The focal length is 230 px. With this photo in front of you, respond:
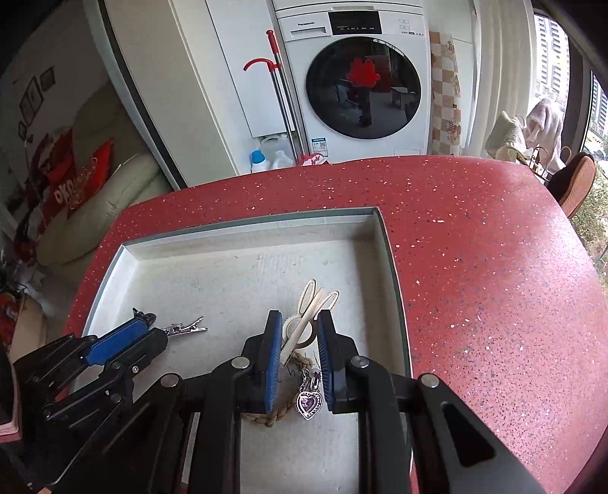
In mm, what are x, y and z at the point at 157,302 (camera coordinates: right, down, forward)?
(-142, 43, 206)

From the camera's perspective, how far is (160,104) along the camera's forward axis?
0.601 metres

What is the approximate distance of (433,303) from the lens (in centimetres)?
15.4

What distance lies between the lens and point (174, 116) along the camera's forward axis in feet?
2.135

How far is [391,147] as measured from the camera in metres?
0.965

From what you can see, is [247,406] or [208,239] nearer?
[247,406]

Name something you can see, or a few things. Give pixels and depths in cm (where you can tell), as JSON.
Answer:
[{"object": "recessed white tray", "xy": [247, 226], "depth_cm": 20.0}, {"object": "purple heart earring", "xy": [310, 403], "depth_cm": 12.1}, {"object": "cream hair clip", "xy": [317, 300]}, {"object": "sparkly silver hair clip", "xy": [184, 329], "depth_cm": 17.4}, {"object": "red speckled table", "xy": [475, 266], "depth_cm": 16.1}, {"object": "braided tan ring", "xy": [266, 417]}]

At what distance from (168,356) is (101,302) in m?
0.116

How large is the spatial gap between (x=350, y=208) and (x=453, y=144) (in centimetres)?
116.6

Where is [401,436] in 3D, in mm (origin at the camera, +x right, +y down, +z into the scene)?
(26, 44, 41)

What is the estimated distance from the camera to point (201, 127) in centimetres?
69.8

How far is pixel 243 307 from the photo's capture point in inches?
7.18

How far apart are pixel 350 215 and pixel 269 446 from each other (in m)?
0.180

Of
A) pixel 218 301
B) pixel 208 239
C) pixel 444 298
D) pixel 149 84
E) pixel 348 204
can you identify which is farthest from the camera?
pixel 149 84

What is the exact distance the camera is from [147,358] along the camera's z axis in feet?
0.400

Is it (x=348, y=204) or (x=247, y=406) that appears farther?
(x=348, y=204)

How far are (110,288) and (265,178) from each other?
0.803ft

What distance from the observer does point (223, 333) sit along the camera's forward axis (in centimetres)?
17.2
